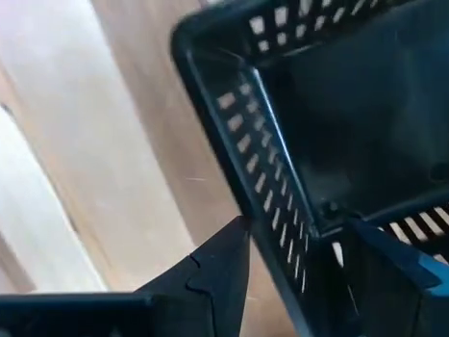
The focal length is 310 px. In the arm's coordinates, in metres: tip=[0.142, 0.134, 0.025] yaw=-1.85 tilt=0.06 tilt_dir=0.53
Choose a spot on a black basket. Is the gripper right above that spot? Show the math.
Black basket: pixel (407, 126)
Where the gripper would land: (296, 201)
Gap right in the picture ≈ 0.050 m
Gap up in the picture ≈ 0.029 m
Picture right, in the arm's axes = (cos(yaw), sin(yaw)) = (cos(-1.85), sin(-1.85)) = (-0.276, -0.961)
Picture up, in the arm's axes = (-sin(yaw), cos(yaw)) = (0.961, -0.276)
Move = gap right * picture right + gap up * picture up = 0.050 * (-0.276, -0.961) + 0.029 * (0.961, -0.276) = (0.014, -0.056) m
New position = tip + move = (0.142, 0.134) + (0.014, -0.056) = (0.156, 0.078) m
Length of the move = sqrt(0.014^2 + (-0.056)^2) = 0.058 m
Lined up (within 0.02 m)? 0.058 >= 0.02, so no
